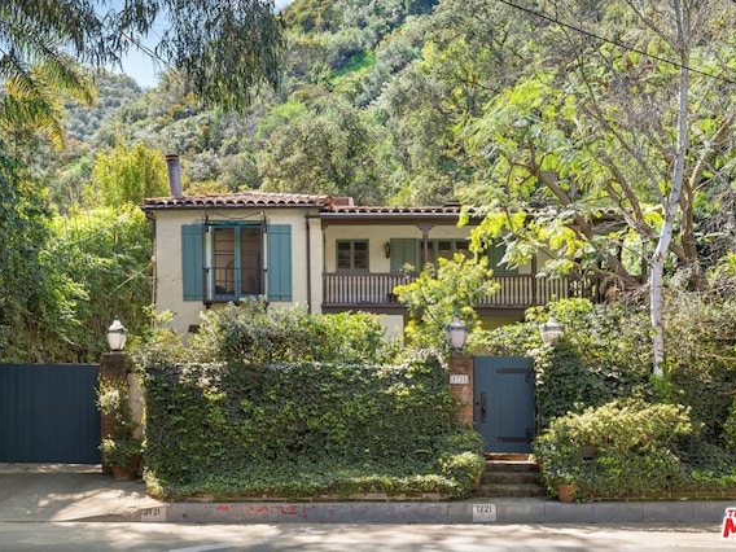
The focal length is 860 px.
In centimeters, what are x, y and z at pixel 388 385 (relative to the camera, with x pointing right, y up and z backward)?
(30, -162, -1274)

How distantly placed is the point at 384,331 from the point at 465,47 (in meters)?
21.1

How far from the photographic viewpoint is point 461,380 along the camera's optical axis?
12896 mm

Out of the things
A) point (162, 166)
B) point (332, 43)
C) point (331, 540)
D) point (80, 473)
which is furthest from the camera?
point (332, 43)

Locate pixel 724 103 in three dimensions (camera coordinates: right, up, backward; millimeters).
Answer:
(5728, 2776, -13796)

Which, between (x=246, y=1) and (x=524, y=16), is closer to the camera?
(x=246, y=1)

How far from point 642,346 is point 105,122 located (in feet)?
227

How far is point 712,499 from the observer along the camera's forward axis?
1176 cm

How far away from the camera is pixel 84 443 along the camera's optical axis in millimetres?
13858

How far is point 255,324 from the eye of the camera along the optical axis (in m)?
12.9

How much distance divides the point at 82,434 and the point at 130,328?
1484cm

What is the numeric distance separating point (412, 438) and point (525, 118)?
19.6ft

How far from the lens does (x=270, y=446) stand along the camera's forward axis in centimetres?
1251

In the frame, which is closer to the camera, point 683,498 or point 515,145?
point 683,498

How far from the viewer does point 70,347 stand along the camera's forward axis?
2348cm

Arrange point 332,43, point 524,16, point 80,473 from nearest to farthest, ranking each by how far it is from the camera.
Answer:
1. point 80,473
2. point 524,16
3. point 332,43

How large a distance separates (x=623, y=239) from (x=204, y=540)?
10230 mm

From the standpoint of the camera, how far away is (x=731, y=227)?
13.0 meters

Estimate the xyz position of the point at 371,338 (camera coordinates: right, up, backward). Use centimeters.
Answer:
(5, -101, -1379)

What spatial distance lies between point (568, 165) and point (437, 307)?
3.52 meters

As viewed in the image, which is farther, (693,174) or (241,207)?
(241,207)

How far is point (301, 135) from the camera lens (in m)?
35.8

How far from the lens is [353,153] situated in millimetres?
36532
